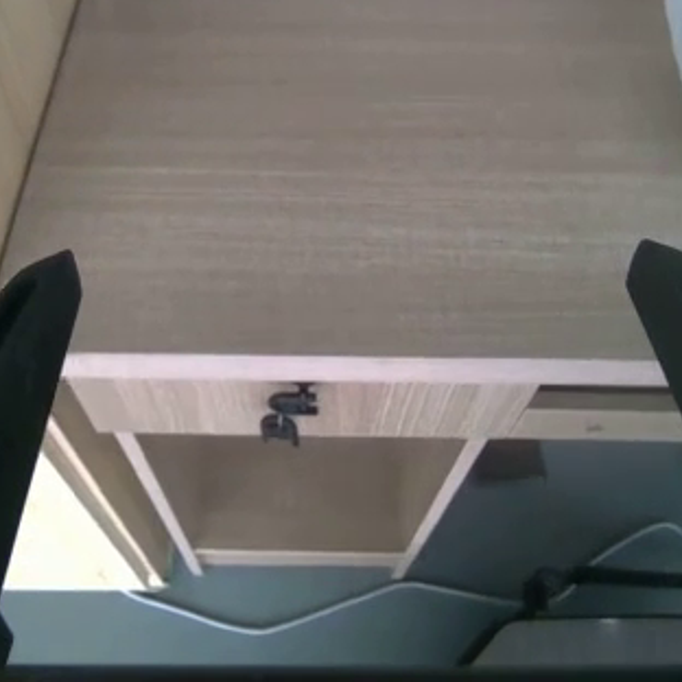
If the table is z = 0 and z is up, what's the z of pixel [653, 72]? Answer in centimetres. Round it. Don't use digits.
zero centimetres
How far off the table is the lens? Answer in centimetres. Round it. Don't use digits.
thirty-three centimetres
